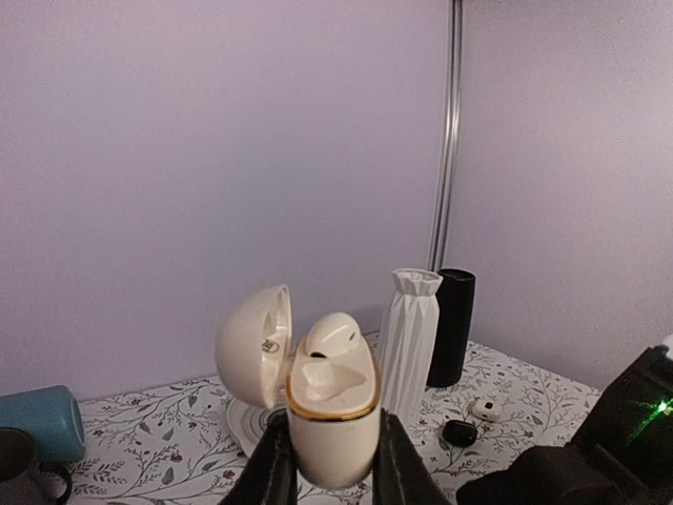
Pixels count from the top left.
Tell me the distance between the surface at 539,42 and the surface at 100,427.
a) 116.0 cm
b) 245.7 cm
a)
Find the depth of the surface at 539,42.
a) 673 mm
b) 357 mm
a)
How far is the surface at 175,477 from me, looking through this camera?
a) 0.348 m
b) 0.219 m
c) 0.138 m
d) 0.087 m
a)
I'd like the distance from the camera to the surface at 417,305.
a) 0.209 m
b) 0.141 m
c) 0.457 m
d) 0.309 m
c)
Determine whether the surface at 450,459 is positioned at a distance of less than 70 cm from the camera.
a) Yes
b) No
a)
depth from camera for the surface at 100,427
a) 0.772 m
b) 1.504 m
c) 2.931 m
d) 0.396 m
d)
